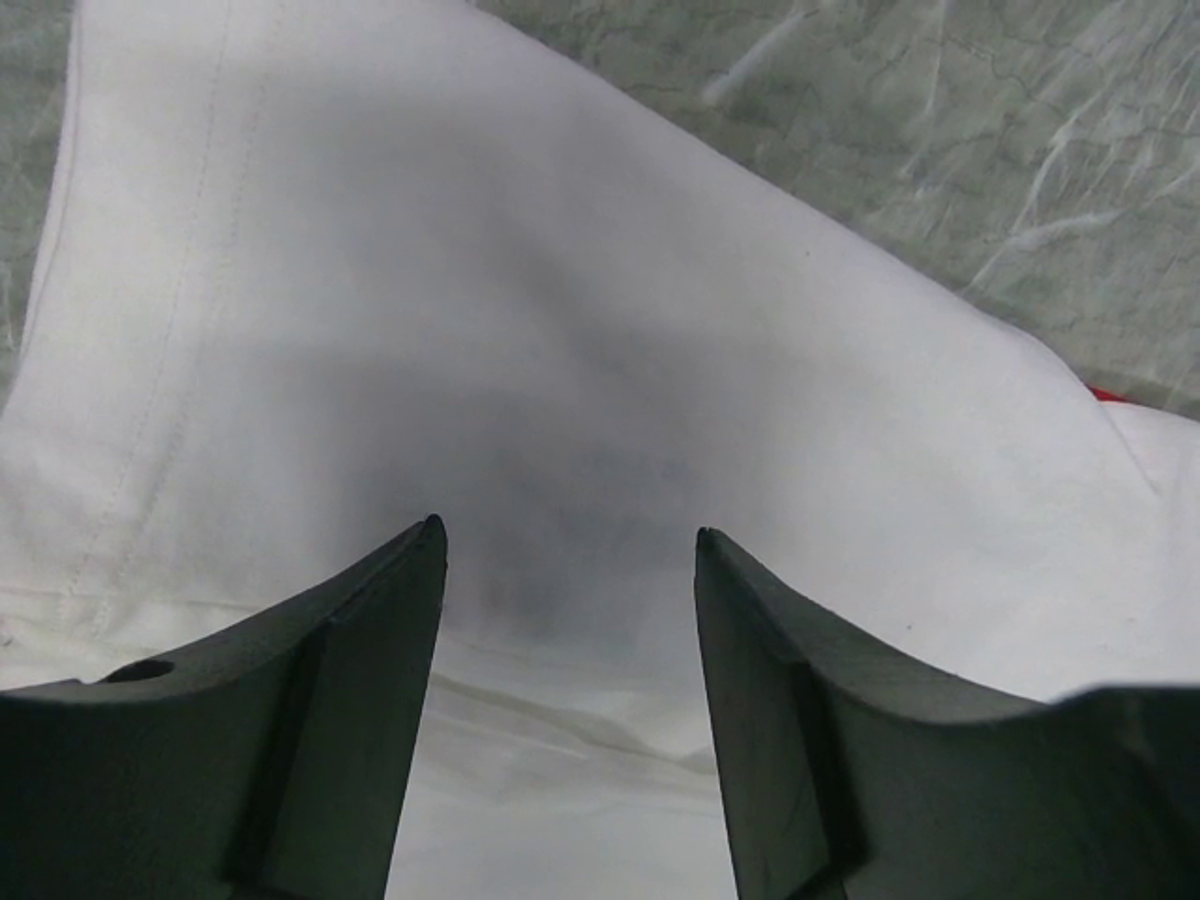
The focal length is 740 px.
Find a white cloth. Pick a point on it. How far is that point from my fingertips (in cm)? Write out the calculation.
Where the fingertips would meet: pixel (568, 542), depth ≈ 14.9 cm
White cloth: pixel (377, 270), depth ≈ 13.9 cm
Ahead = object depth − fingertip depth = 13.9 − 14.9 = -1.0 cm
Right of the fingertips ≈ -3.6 cm
Down from the fingertips ≈ -5.3 cm
Straight-line distance = √(ahead² + right² + down²) = √((-1.0)² + (-3.6)² + (-5.3)²) = 6.5 cm
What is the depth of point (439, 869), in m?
0.21
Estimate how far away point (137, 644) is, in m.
0.14
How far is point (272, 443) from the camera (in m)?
0.15
